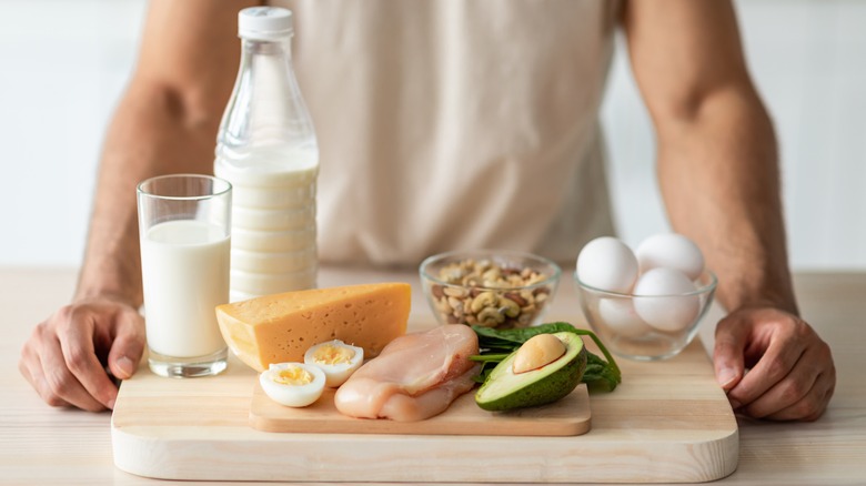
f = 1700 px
**Question:** How far should the jaws open to grab the glass bowl with eggs @ (644, 294)?
**Answer:** 0.11 metres

**Question:** To grasp the glass milk bottle, what opening width is needed?
**Answer:** 0.08 metres

**Question:** Give me the width of the glass of milk, please.
**Answer:** 0.06 metres

**Question:** The length of the glass bowl of nuts @ (489, 287) is what?
**Answer:** 0.11 metres

**Question:** Compute the depth of the glass milk bottle in camera coordinates.
**Answer:** 1.38 metres

